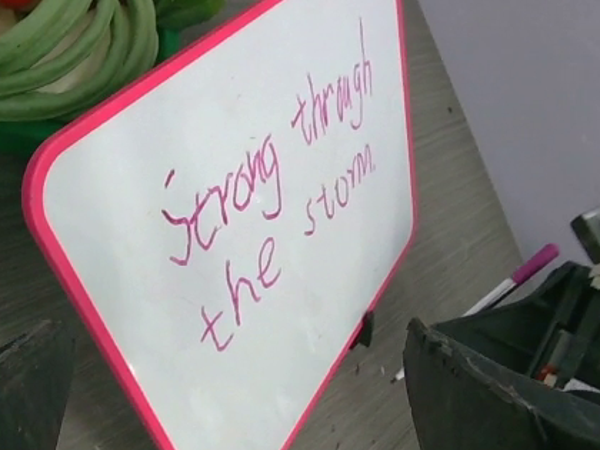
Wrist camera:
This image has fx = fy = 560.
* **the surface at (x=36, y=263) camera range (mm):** 339
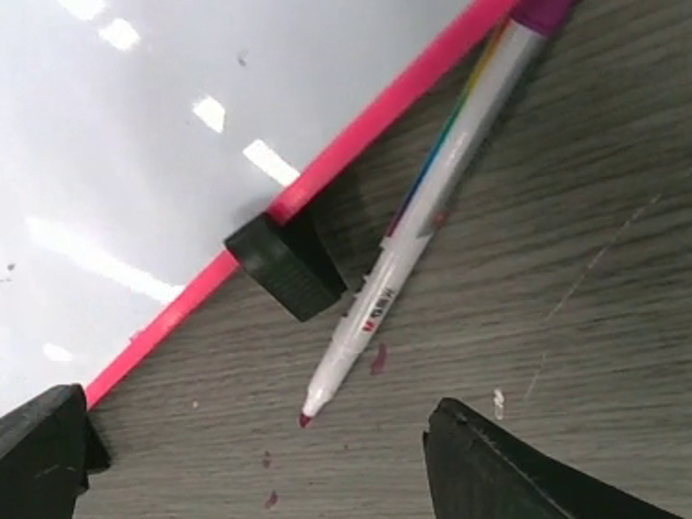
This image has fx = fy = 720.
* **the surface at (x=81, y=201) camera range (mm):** 179
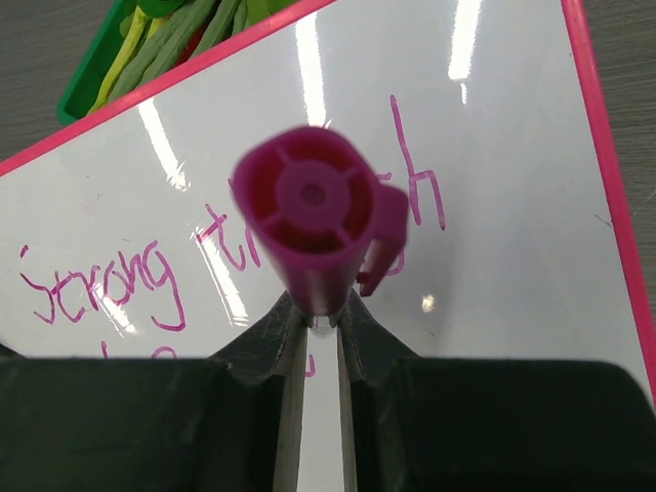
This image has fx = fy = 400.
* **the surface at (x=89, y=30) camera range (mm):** 502
